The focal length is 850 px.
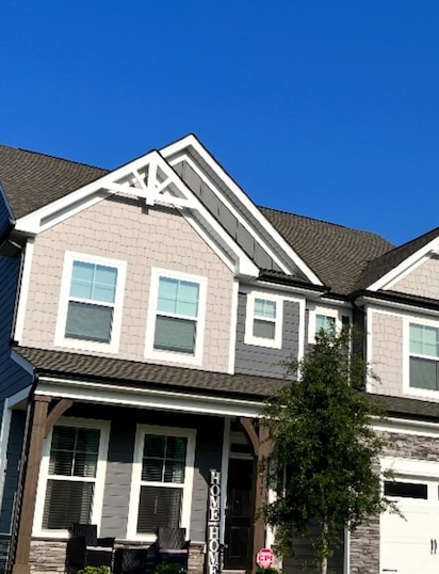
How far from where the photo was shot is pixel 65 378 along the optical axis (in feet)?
44.8

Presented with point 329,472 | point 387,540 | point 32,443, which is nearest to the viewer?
point 329,472

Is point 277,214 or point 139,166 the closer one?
point 139,166

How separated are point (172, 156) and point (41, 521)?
8.27 metres

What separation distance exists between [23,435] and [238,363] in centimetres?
467

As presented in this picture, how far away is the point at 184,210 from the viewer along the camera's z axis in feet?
57.4

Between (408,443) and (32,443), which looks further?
(408,443)

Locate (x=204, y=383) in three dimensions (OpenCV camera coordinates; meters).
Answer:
(-0.27, 1.72, 15.16)

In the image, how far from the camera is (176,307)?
1691 cm

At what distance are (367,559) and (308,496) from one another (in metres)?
6.99

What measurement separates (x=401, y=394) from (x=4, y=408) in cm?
863

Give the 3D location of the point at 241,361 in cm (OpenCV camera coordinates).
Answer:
(46, 154, 1770)

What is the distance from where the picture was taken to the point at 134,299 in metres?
16.5

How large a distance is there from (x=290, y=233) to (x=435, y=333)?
5.06 m

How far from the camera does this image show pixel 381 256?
22.0 metres

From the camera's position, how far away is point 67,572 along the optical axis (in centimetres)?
1455

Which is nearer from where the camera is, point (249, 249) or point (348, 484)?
point (348, 484)

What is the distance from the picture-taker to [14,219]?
52.4ft

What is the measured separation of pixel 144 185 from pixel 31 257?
283 cm

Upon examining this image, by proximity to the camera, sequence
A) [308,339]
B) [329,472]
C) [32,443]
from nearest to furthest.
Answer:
[329,472] < [32,443] < [308,339]

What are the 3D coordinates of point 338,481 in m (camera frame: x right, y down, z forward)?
(1.33, 2.17, 9.45)

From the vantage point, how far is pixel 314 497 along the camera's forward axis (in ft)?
30.8

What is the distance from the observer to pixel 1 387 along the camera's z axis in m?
16.1
